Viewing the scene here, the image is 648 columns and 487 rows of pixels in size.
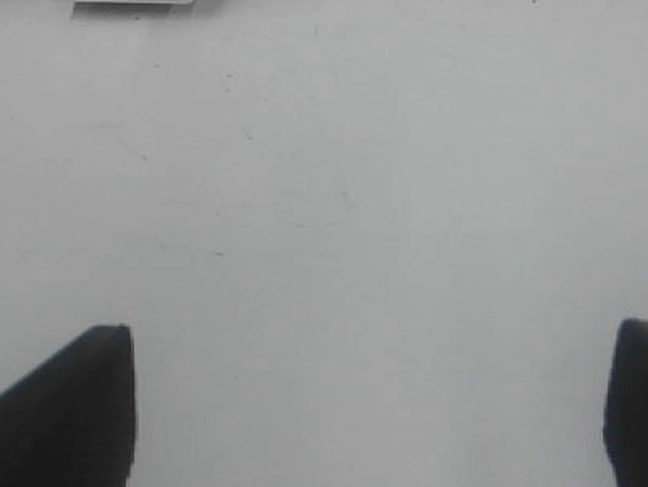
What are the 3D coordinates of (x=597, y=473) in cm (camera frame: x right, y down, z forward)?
(11.7, 9.7, 35.0)

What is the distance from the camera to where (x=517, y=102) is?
0.476 metres

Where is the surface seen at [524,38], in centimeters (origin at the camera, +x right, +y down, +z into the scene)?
(13.0, -13.3, 50.8)

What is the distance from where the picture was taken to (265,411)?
0.375 m

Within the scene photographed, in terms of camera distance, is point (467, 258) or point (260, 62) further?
point (260, 62)

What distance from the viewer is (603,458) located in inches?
13.93

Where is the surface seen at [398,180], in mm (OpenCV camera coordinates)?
(41, -35, 446)

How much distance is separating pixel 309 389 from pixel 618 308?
0.510 ft

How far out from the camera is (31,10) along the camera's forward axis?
1.783 feet

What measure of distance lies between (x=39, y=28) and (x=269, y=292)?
0.851 ft

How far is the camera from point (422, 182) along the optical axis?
0.445 metres

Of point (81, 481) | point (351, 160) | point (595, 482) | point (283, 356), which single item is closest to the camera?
point (81, 481)

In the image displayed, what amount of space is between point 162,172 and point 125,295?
0.259ft

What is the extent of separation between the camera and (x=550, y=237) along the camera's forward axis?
1.377 feet

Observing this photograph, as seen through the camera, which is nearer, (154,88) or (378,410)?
(378,410)

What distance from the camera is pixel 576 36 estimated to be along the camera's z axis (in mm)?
507

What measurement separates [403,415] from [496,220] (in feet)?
0.393

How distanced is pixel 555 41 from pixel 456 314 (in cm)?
21.5

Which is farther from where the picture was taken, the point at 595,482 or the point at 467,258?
the point at 467,258

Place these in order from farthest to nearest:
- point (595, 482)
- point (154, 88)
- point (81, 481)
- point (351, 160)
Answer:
point (154, 88)
point (351, 160)
point (595, 482)
point (81, 481)

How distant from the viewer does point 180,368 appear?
0.391 m

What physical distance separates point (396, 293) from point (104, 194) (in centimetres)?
17.2

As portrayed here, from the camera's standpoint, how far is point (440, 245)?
42.1 cm
